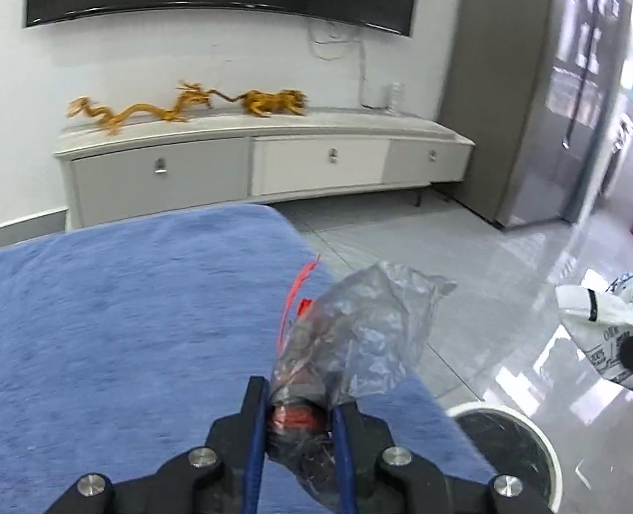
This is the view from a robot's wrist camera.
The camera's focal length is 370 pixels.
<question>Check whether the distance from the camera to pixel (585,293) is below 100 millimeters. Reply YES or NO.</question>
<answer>NO</answer>
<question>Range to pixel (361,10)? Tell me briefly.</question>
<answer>From the lens, pixel (361,10) is about 1298 millimeters away.</answer>
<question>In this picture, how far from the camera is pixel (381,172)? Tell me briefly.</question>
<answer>The camera is separated from pixel (381,172) by 1552 millimeters.</answer>
